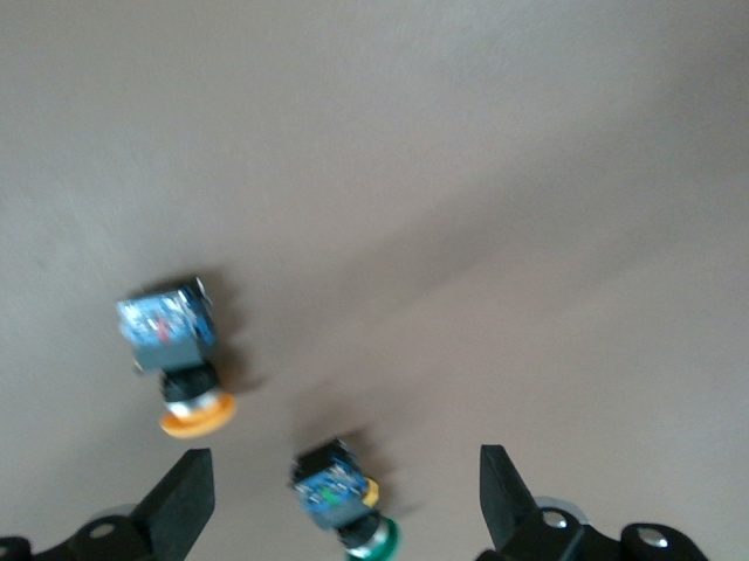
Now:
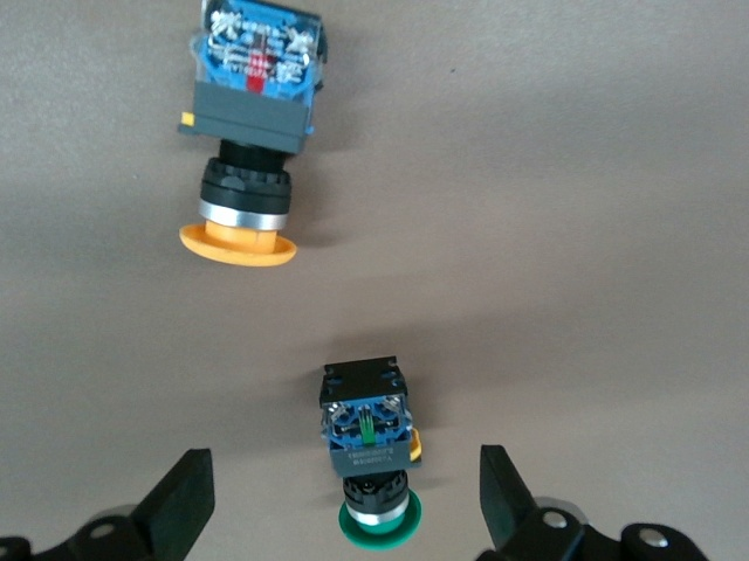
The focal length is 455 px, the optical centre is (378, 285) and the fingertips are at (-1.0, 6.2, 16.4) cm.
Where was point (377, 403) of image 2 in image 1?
[324, 477]
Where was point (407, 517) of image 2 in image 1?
[389, 542]
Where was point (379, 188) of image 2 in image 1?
[274, 340]
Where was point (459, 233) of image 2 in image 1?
[340, 346]
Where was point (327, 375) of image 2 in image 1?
[296, 466]
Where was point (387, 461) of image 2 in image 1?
[352, 511]
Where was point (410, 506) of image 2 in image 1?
[391, 532]
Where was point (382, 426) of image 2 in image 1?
[336, 490]
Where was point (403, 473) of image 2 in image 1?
[372, 514]
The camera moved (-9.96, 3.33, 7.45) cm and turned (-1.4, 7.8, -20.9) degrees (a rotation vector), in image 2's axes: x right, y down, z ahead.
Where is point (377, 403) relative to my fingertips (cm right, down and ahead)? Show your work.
Match in image 1: (324, 477)
Lens distortion: small
Corrected for the turn = (324, 477) rotated by (1.4, -7.8, 20.9) degrees = (196, 427)
Disparity in x = 196 - 377 = -181 px
Pixels from centre = 196 - 378 = -182 px
Depth = (focal length * move right - pixels from centre * move ahead) / disparity = (455 * (-9.96) - (-182) * 7.45) / (-181) = (-4531.8 - (-1355.9)) / (-181) = -3175.9 / (-181) = 17.5 cm
Right of the camera = (x - centre x) * depth / focal length = (377 - 378) * 17.5 / 455 = 0.0 cm
Down from the camera = (y - centre y) * depth / focal length = (403 - 285) * 17.5 / 455 = 4.5 cm
From the fingertips = (right, down, depth) - fingertips = (0.0, 4.5, 17.5) - (-1.0, 6.2, 16.4) = (1.0, -1.7, 1.1) cm
If I closed now, would that point be between the fingertips? maybe
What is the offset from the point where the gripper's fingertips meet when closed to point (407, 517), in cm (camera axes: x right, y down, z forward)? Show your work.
Match in image 1: (389, 542)
Lens distortion: small
Corrected for the turn = (389, 542) rotated by (1.4, -7.8, 20.9) degrees = (237, 508)
Disparity in x = 237 - 407 = -170 px
Pixels from centre = 237 - 378 = -141 px
Depth = (focal length * move right - pixels from centre * move ahead) / disparity = (455 * (-9.96) - (-141) * 7.45) / (-170) = (-4531.8 - (-1050.45)) / (-170) = -3481.35 / (-170) = 20.5 cm
Right of the camera = (x - centre x) * depth / focal length = (407 - 378) * 20.5 / 455 = 1.3 cm
Down from the camera = (y - centre y) * depth / focal length = (517 - 285) * 20.5 / 455 = 10.5 cm
From the fingertips = (right, down, depth) - fingertips = (1.3, 10.5, 20.5) - (-1.0, 6.2, 16.4) = (2.3, 4.3, 4.1) cm
If I closed now, would that point be between the fingertips? no
